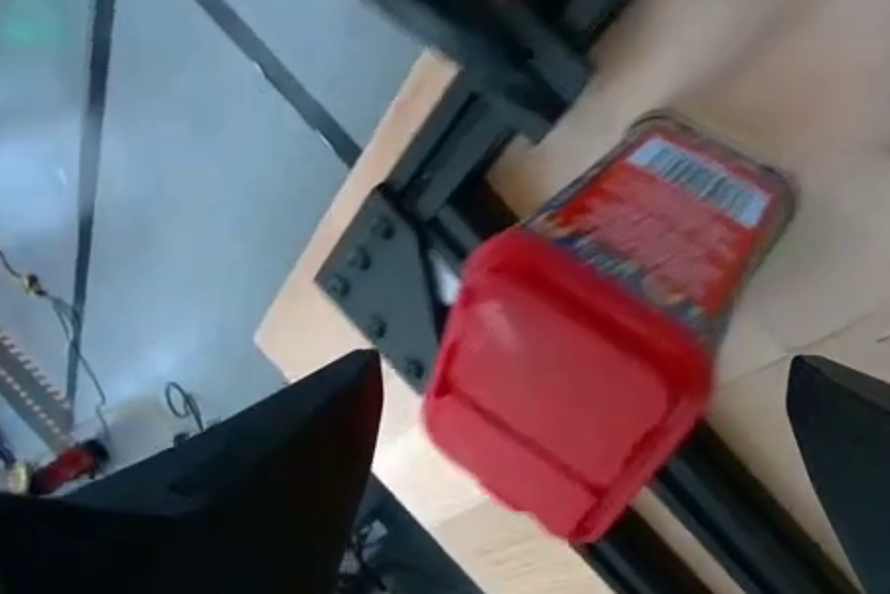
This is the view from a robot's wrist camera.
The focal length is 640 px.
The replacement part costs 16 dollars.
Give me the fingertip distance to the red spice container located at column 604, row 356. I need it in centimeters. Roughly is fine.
1 centimeter
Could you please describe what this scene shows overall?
A tin-like container with a red plastic lid and a barcode label is near the centre, between two dark gripper fingers. Behind it are a light wooden surface and black metal framing with a bolted plate. To the left, a greyish-blue floor with dark lines and some cables can be seen.
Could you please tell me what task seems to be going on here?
The gripper seems to be reaching for or handling a container with a red lid.
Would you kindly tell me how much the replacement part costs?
The replacement part costs 16 dollars.
